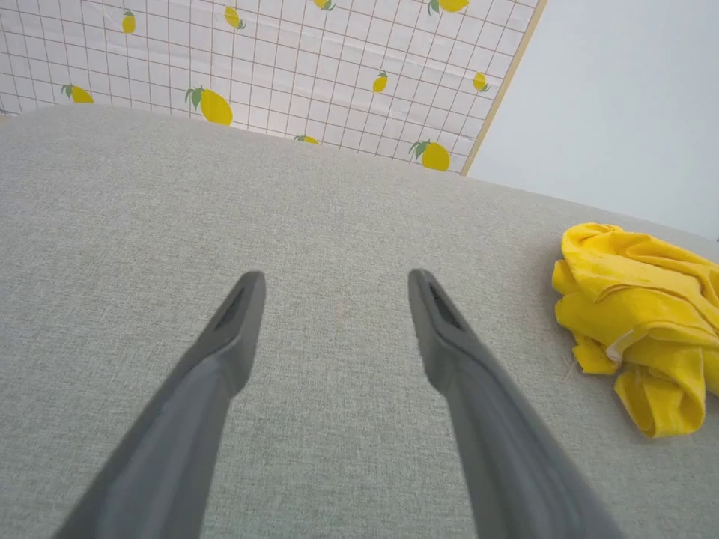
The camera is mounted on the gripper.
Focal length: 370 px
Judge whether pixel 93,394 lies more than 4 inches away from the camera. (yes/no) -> Yes.
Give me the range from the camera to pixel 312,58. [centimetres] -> 80.7 centimetres.
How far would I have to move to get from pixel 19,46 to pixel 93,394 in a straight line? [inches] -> 41.4 inches.
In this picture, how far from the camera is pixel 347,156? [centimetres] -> 43.3 centimetres.
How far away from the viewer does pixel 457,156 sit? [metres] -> 0.985 metres.
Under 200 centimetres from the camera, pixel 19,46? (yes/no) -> Yes.
